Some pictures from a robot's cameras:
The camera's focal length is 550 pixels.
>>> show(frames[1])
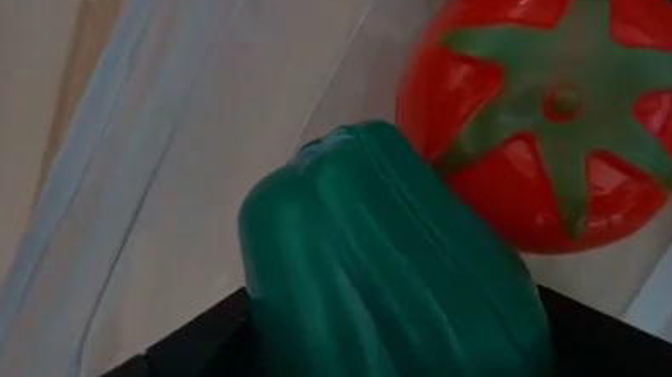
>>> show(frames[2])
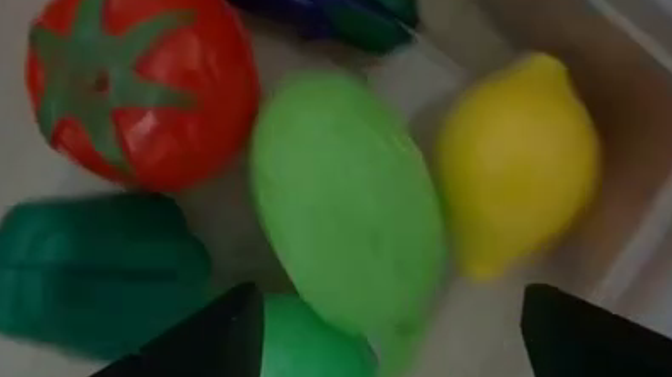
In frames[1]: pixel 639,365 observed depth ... 69 millimetres
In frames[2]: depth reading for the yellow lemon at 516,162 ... 135 millimetres
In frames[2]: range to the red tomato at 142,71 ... 118 millimetres
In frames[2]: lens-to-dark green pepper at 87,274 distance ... 121 millimetres
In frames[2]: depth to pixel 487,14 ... 162 millimetres
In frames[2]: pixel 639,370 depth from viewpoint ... 69 millimetres
